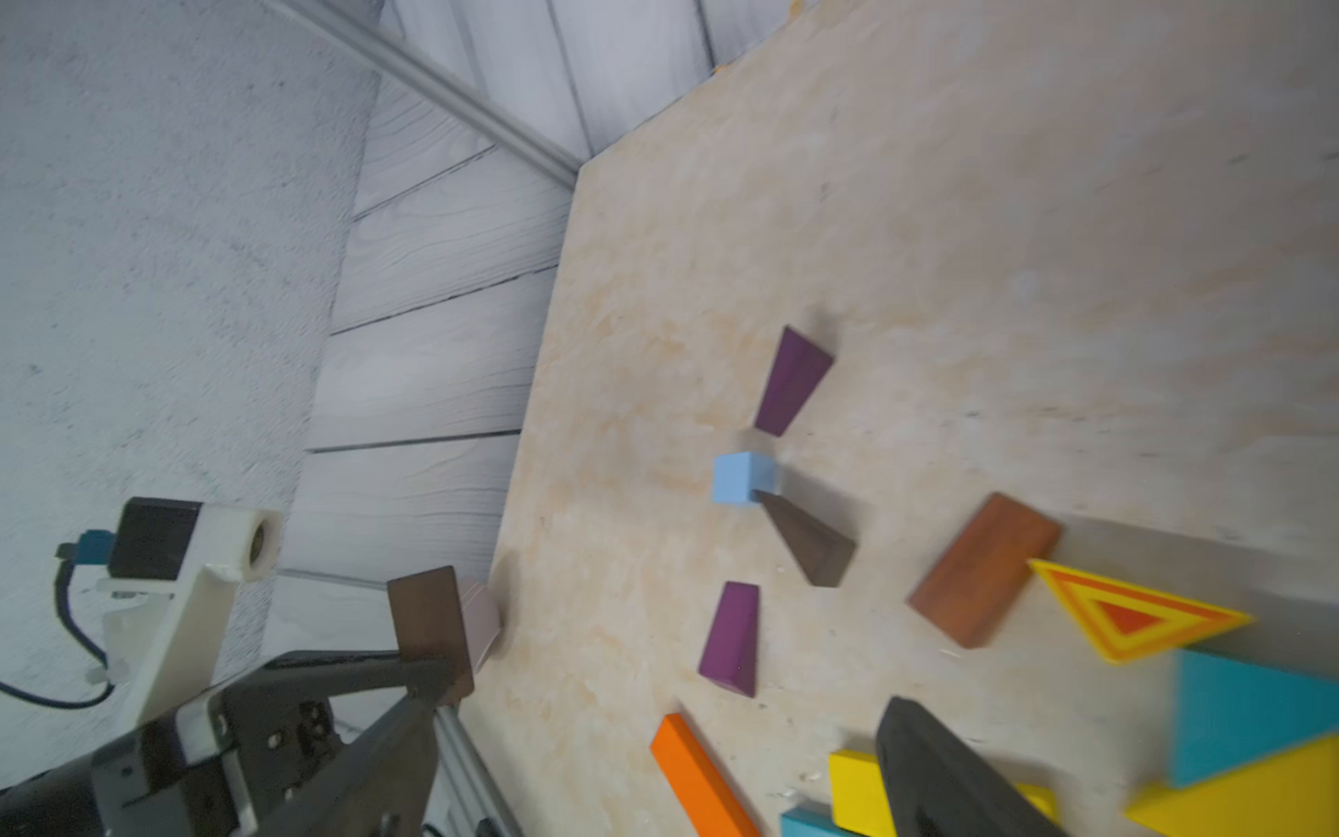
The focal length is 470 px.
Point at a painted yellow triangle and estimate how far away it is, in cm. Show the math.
Position in the image: (1132, 620)
Opposite edges: (1122, 663), (1142, 587)
Size in pixels = √((1142 - 1122)² + (663 - 587)²) = 79 px
Physical size ≈ 2.6 cm
Distance = focal length × physical size / size in pixels = 470 × 2.6 / 79 = 15.5 cm
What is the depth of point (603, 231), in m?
0.563
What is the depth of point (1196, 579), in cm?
16.8
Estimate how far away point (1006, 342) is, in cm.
22.6
